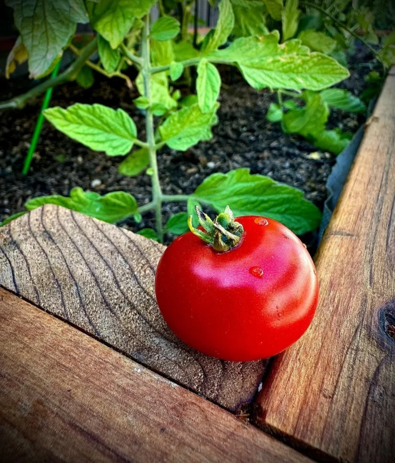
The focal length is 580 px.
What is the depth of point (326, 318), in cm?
20.8
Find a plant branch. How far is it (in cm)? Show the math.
Position in the image: (150, 129)
Edges: (145, 17), (161, 241)
Size in the image = √((161 - 145)² + (241 - 17)²) = 225 px
True size ≈ 13.2 cm
Depth = focal length · true size / size in the image = 580 · 13.2 / 225 = 34.0 cm
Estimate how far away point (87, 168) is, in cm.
43.7
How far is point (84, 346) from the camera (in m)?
0.200
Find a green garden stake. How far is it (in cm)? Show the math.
Position in the image: (39, 122)
Edges: (24, 174), (59, 60)
Size in the image = √((59 - 24)² + (174 - 60)²) = 119 px
True size ≈ 8.6 cm
Depth = focal length · true size / size in the image = 580 · 8.6 / 119 = 41.9 cm
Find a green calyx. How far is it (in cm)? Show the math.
Position in the image: (218, 229)
Edges: (188, 219), (241, 237)
Size in the image = √((241 - 188)² + (237 - 219)²) = 56 px
True size ≈ 1.9 cm
Depth = focal length · true size / size in the image = 580 · 1.9 / 56 = 19.7 cm
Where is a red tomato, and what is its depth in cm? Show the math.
Position in the image: (239, 292)
Edges: (157, 298), (317, 284)
Size in the image = √((317 - 157)² + (298 - 284)²) = 161 px
True size ≈ 5.3 cm
Depth = focal length · true size / size in the image = 580 · 5.3 / 161 = 19.1 cm
